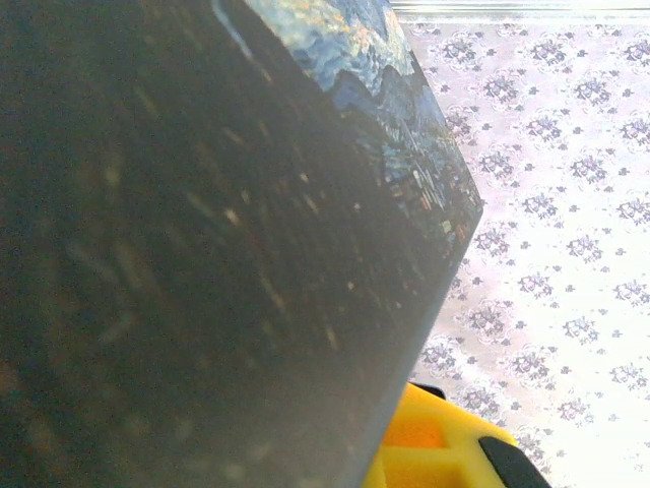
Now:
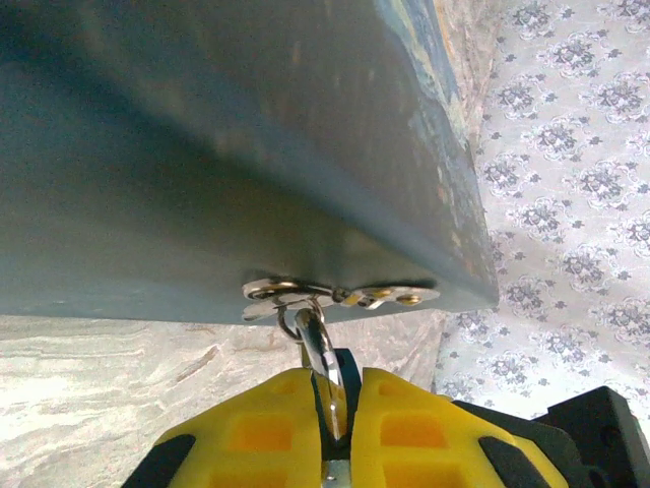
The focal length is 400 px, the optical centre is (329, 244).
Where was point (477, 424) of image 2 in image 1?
on the gripper
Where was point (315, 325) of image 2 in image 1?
moved
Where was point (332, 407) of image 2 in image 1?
moved
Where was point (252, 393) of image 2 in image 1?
on the gripper
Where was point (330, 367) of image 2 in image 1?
moved
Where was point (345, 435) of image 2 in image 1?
on the gripper
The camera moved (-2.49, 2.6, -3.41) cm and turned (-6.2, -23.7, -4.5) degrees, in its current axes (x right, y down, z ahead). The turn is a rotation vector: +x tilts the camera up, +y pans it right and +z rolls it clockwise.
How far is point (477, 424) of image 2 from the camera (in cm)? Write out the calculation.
In image 1: it moves with the camera, so can't triangulate
Depth by eye ≈ 6.6 cm
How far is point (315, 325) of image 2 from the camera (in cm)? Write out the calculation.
In image 1: it moved, so can't triangulate
Depth by eye ≈ 7.5 cm
